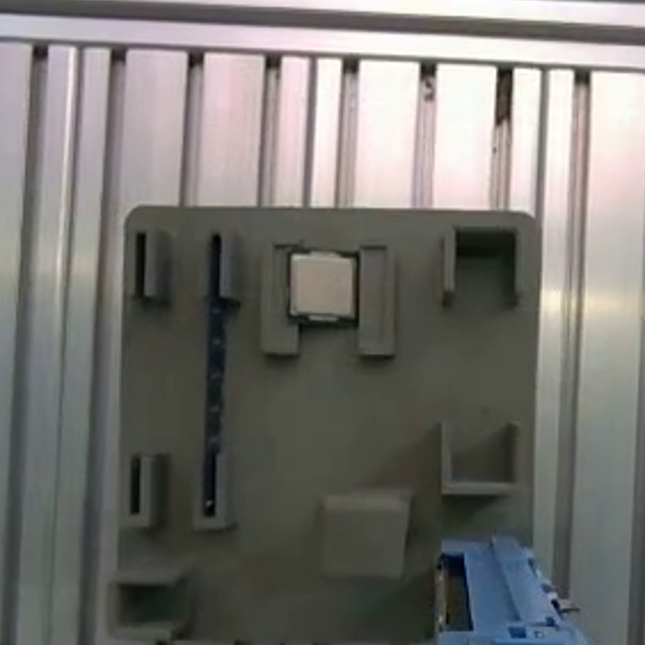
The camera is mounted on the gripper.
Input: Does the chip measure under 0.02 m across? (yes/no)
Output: No.
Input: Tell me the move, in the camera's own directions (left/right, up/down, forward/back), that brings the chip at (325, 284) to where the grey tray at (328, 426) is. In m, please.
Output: 0.000 m to the right, 0.070 m down, 0.007 m forward.
